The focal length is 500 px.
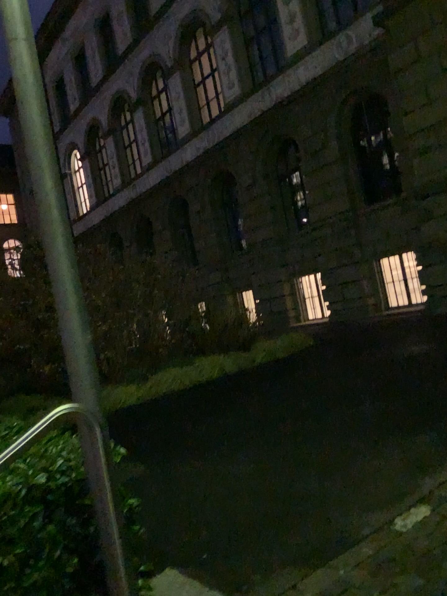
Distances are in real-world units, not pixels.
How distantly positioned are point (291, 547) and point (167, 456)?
2.38m

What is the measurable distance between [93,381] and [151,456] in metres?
3.08

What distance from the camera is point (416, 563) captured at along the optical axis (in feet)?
6.58

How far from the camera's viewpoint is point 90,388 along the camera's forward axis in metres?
1.78

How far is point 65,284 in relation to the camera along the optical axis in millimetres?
1933

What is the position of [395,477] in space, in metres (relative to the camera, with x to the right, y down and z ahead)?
(1.03, 1.10, 2.93)

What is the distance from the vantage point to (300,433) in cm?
433

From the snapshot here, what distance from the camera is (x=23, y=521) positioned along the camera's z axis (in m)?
2.07

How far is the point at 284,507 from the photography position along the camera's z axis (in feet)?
9.29

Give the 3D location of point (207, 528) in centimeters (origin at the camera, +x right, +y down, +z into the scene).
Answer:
(-8, 132, 276)

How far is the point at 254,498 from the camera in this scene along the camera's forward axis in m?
3.08

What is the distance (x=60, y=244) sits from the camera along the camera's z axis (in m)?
1.96

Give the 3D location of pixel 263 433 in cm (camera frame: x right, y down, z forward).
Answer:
(38, 132, 462)

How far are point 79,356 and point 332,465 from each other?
7.05 ft

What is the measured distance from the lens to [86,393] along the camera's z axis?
1731 mm
